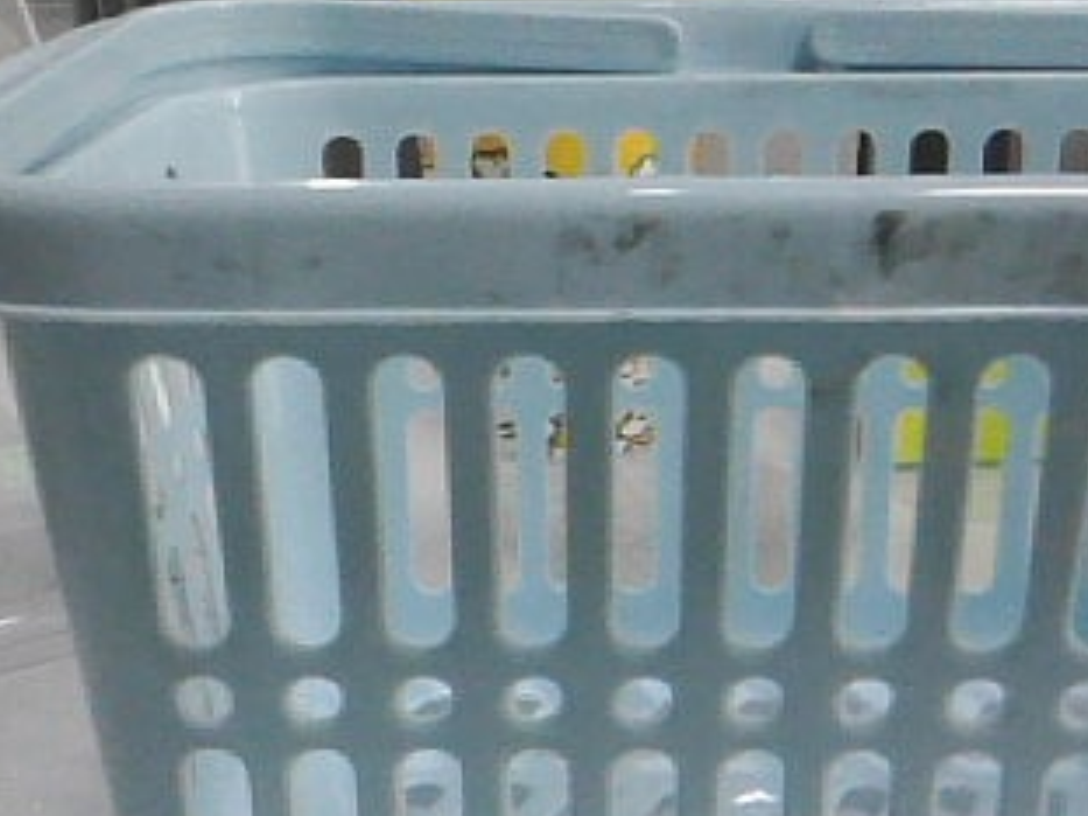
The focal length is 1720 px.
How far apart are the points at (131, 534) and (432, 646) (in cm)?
5.3
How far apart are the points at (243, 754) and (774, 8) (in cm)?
25.3
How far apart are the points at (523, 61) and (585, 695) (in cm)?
21.5
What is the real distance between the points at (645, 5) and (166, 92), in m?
0.123
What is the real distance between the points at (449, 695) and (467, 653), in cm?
0.9
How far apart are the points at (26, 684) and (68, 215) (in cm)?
28.1
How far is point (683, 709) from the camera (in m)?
0.297
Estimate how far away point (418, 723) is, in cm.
30.0
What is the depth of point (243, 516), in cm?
28.1
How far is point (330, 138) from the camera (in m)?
0.446
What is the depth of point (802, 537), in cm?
28.1
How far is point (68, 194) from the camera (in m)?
0.240
